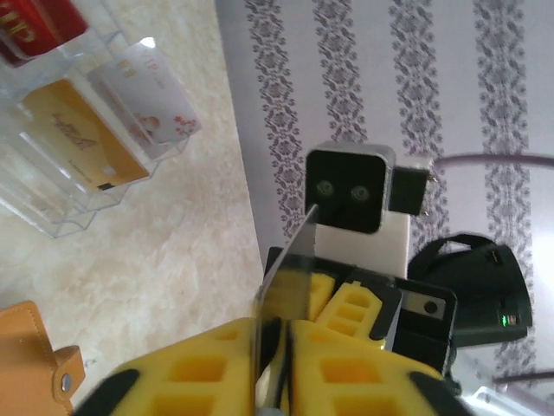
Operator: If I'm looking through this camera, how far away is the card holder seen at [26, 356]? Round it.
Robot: 0.22 m
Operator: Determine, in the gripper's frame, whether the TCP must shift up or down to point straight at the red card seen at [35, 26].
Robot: up
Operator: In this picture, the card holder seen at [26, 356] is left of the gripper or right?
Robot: left
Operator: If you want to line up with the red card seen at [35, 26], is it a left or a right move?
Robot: left
